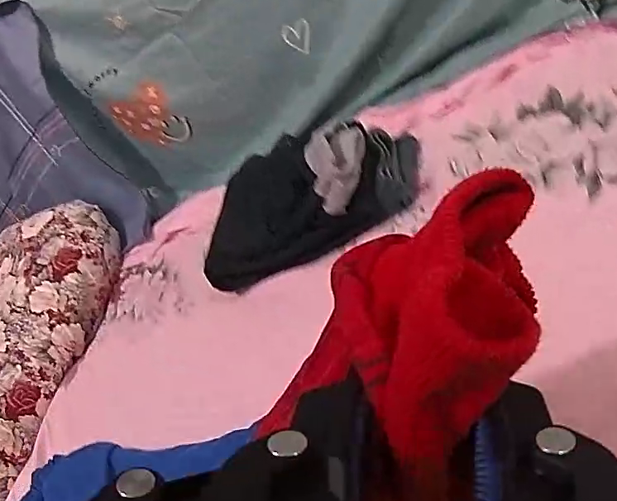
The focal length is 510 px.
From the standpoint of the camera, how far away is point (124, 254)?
3.272ft

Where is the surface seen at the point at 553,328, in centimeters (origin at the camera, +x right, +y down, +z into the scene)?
(15.2, 5.1, 29.1)

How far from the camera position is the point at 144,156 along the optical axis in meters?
0.960

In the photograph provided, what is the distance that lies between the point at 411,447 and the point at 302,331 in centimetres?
38.6

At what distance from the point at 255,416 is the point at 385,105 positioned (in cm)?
46.1

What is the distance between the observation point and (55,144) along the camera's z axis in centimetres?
94.8

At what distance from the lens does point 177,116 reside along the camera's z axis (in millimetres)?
851

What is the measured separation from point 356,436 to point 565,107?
1.570 feet

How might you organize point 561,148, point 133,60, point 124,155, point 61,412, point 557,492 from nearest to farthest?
point 557,492 < point 561,148 < point 61,412 < point 133,60 < point 124,155

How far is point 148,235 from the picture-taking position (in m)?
0.948

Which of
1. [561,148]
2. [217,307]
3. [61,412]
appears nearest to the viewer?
[561,148]

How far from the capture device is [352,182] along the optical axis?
0.505 metres

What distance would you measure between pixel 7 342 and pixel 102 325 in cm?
18.6

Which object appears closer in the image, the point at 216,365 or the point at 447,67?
the point at 216,365

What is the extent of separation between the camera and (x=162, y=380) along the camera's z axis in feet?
1.907

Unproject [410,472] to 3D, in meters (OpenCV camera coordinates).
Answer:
(0.018, 0.043, 0.090)

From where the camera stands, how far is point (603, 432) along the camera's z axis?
0.219 metres

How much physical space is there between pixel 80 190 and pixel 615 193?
97.1cm

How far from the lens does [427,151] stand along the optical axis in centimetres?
56.5

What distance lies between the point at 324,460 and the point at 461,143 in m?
0.504

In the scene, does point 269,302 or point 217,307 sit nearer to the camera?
point 269,302

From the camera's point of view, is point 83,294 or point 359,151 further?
point 83,294

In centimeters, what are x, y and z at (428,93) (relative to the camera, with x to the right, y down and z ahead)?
(15.6, -21.1, 64.4)
